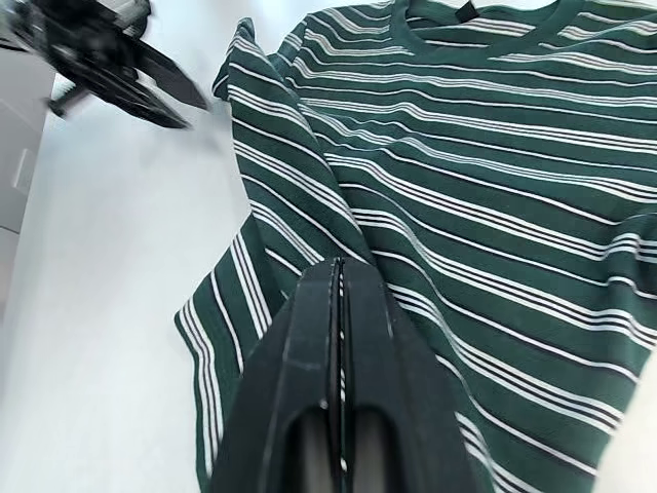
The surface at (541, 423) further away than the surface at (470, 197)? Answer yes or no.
No.
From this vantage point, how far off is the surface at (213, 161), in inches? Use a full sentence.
Judging by eye, the surface at (213, 161) is 10.8 inches from the camera.
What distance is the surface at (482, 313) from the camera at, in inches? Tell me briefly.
The surface at (482, 313) is at a depth of 5.8 inches.
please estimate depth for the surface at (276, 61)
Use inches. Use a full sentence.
Relative to the camera, the surface at (276, 61) sits at a depth of 11.7 inches.
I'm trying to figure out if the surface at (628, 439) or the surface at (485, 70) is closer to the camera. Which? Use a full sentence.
Between the surface at (628, 439) and the surface at (485, 70), the lens is nearest to the surface at (628, 439).
